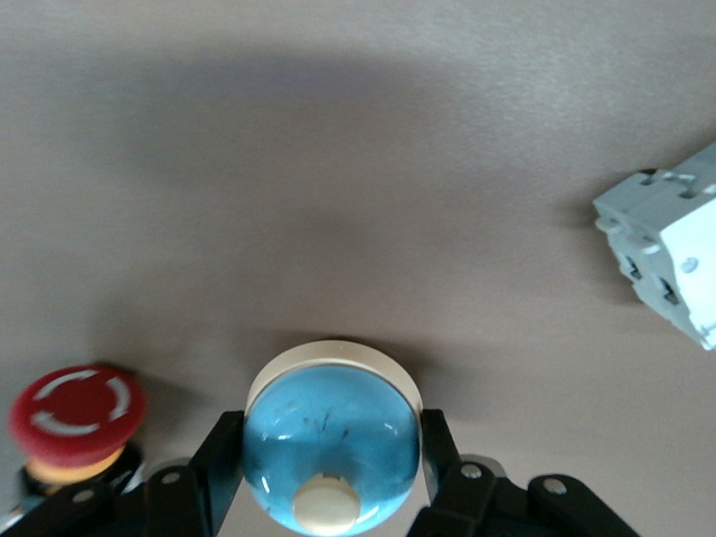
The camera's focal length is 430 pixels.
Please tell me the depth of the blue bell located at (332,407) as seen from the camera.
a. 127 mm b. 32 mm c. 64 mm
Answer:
a
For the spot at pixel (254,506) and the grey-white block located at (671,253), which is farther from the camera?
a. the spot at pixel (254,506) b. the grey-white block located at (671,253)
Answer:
a
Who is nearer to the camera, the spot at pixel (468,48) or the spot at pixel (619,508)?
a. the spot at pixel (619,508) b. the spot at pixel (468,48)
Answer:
b
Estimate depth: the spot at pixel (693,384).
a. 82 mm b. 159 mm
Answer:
b
